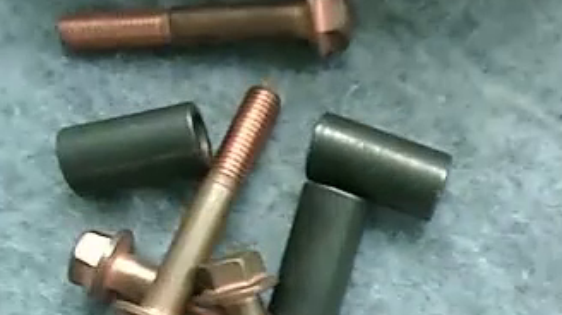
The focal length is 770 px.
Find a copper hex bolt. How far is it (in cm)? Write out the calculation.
Location: (319, 19)
Endpoints: (81, 13), (350, 18)
Apparent span = sqrt((350 - 81)**2 + (18 - 13)**2) = 269 px
Real span ~ 7.0 cm
Depth = focal length * real span / apparent span = 770 * 7.0 / 269 = 20.0 cm
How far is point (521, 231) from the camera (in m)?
0.20
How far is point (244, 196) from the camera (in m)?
0.20
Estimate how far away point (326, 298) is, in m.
0.19
